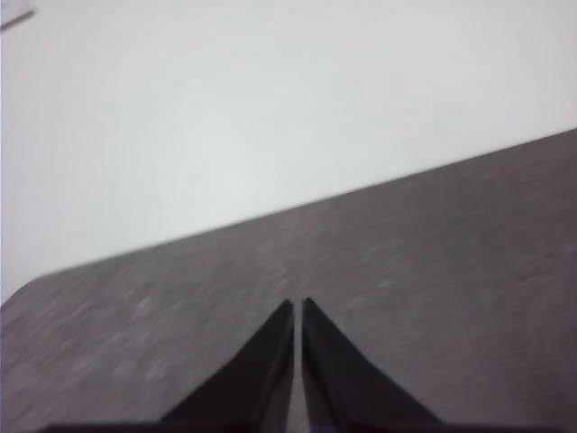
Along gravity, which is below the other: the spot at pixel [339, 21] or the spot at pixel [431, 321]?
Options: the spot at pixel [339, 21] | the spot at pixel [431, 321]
the spot at pixel [431, 321]
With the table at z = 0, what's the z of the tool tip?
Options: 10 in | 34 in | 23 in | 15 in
10 in
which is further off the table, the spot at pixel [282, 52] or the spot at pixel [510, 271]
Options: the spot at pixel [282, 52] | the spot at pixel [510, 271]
the spot at pixel [282, 52]
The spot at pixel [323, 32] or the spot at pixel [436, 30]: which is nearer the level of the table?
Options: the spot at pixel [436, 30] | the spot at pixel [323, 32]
the spot at pixel [436, 30]
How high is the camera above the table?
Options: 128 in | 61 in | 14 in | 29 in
14 in
